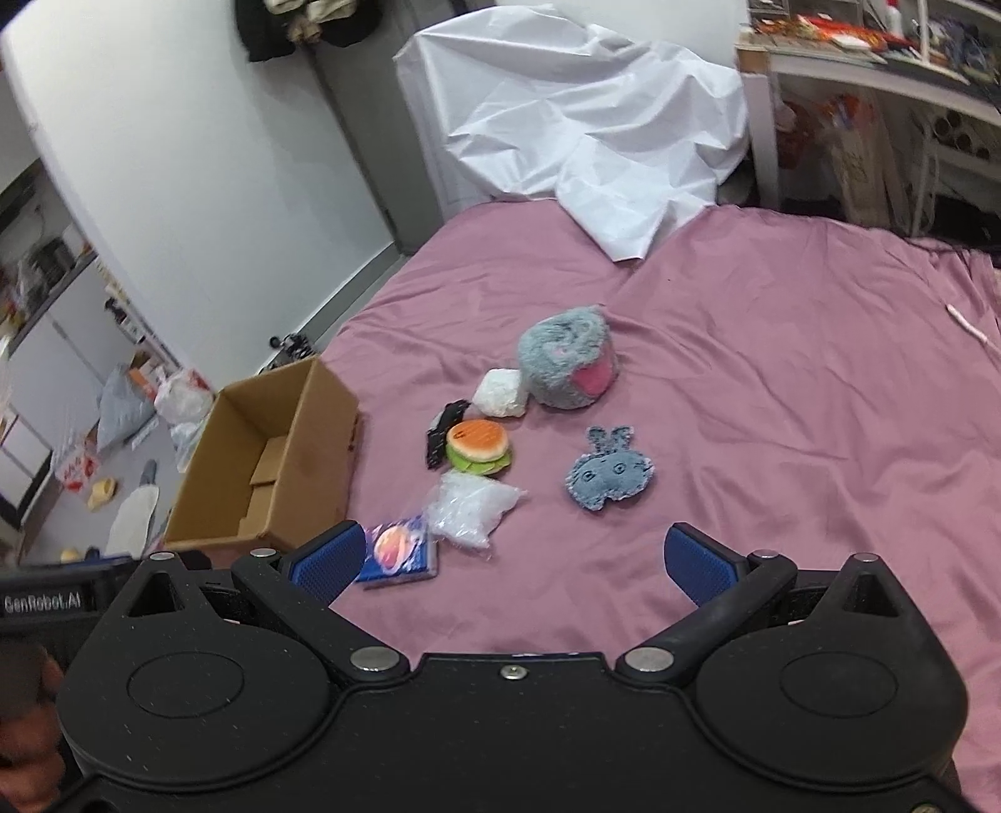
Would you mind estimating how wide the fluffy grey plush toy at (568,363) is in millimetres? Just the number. 75
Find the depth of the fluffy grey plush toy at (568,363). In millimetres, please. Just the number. 350
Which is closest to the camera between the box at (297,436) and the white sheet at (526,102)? box
